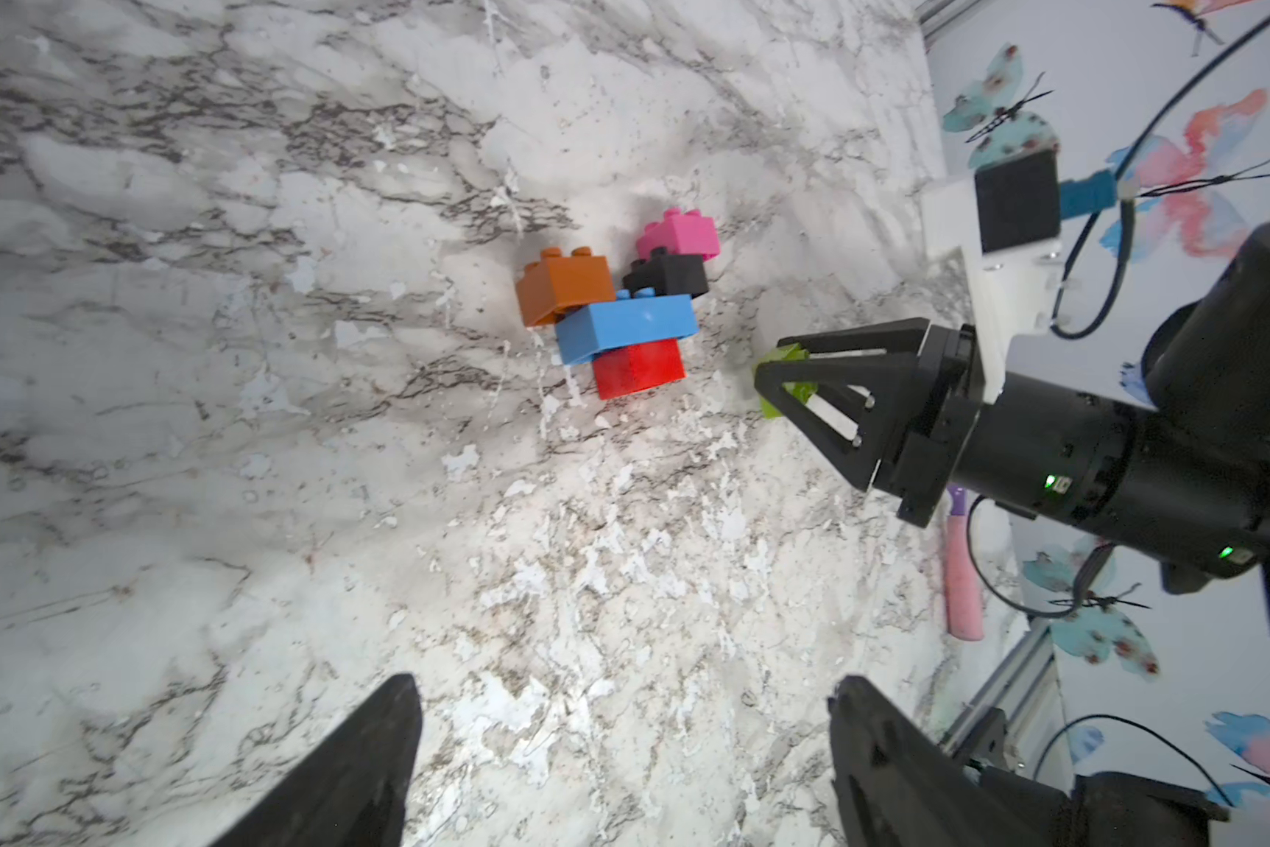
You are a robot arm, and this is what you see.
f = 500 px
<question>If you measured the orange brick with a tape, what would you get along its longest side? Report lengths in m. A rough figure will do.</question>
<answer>0.04</answer>
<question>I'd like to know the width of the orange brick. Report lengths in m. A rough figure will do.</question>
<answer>0.03</answer>
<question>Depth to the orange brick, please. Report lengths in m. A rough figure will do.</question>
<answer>0.21</answer>
